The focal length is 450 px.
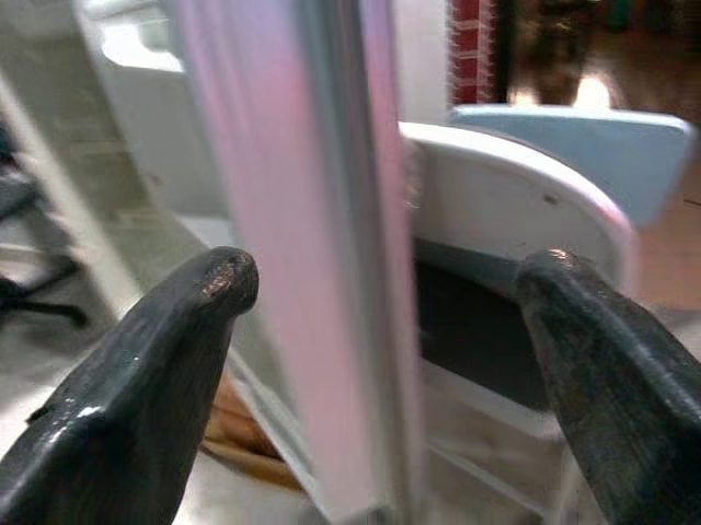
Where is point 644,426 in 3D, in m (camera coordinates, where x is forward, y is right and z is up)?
(0.061, 0.041, -0.023)

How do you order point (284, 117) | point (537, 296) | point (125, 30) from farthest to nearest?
point (125, 30) > point (284, 117) > point (537, 296)

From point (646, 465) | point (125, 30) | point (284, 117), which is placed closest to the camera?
point (646, 465)

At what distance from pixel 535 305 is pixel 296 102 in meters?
0.218

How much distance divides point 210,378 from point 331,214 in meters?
0.237

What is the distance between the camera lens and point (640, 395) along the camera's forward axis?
61 millimetres

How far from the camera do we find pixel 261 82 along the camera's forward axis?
0.848ft

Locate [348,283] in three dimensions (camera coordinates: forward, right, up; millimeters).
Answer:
(344, 1, -19)

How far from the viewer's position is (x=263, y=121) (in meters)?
0.270

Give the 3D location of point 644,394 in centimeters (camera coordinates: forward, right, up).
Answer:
(6.1, 4.1, -1.9)

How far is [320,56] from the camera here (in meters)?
0.257

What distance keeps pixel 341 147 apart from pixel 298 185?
0.039m

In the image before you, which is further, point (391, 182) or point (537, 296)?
point (391, 182)

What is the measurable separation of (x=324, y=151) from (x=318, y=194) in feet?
0.098

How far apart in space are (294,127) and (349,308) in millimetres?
151

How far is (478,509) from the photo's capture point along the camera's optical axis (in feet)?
2.740

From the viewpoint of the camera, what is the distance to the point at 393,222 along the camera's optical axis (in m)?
0.310

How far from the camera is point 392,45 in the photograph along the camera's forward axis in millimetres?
258

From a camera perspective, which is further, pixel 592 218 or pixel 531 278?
pixel 592 218

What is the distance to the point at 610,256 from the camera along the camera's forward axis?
0.386 meters

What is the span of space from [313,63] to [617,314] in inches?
9.26

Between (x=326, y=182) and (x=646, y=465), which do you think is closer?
(x=646, y=465)

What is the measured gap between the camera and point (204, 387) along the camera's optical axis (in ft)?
0.251
